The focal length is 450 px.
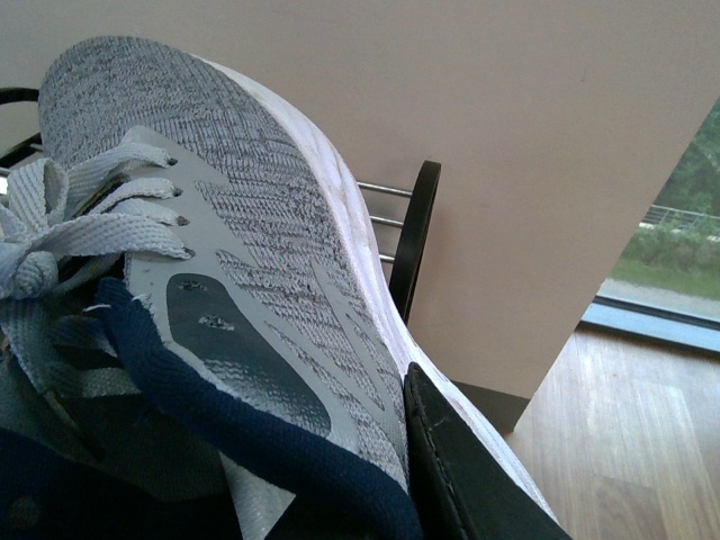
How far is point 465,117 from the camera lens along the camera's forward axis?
1.310 feet

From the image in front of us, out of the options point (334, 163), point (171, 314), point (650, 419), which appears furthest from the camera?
point (650, 419)

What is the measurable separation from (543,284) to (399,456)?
0.471m

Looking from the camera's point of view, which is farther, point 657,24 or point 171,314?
point 657,24

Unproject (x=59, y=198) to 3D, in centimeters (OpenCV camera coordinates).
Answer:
(-6.7, -1.7, 9.8)

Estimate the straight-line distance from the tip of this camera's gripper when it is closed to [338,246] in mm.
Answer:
33

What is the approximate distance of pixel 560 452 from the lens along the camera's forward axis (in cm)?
89.4

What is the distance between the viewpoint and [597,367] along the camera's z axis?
43.27 inches

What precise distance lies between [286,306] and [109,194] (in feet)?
0.169

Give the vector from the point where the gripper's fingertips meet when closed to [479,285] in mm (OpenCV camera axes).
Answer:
(130, -11, 417)

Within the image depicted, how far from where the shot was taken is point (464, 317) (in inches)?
21.95

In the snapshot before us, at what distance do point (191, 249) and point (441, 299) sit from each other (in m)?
0.478

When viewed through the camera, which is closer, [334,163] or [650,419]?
[334,163]

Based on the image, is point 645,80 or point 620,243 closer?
point 645,80

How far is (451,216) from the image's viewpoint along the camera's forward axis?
1.522 feet

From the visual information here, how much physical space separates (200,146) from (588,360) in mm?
1199

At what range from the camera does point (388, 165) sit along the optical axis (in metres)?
0.441

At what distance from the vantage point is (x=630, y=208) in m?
0.423

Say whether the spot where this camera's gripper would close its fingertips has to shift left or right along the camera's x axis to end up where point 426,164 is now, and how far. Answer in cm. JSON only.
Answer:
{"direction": "right", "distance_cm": 5.5}

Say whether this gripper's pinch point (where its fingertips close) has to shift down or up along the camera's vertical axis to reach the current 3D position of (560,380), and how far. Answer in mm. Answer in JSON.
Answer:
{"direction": "down", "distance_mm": 227}

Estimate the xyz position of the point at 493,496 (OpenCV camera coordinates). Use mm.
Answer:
(19, 31, 62)

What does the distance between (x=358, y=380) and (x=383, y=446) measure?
0.012 m

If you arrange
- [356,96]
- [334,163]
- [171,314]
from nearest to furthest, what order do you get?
1. [171,314]
2. [334,163]
3. [356,96]

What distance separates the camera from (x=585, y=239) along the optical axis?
0.452 m

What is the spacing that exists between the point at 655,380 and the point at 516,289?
820mm

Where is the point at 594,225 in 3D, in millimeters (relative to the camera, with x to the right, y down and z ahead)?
(232, -49, 441)

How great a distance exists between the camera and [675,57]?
1.117 feet
